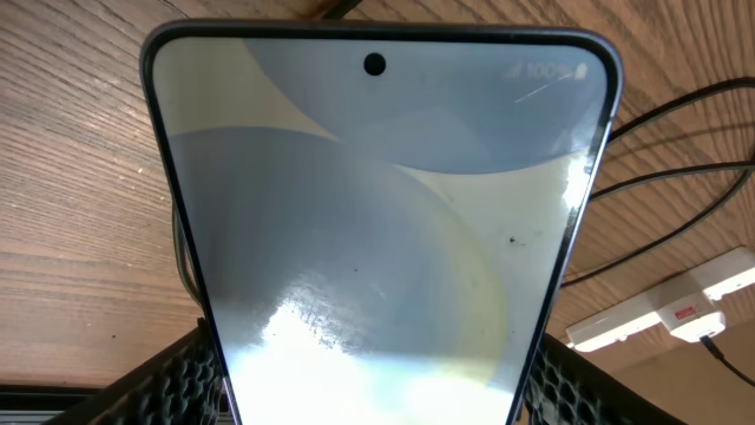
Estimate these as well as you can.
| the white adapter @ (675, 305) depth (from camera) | 401 millimetres |
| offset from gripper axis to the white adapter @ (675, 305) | right 315 millimetres and down 192 millimetres |
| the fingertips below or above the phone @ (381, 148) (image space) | below |
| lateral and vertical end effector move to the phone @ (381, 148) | right 2 millimetres and up 53 millimetres |
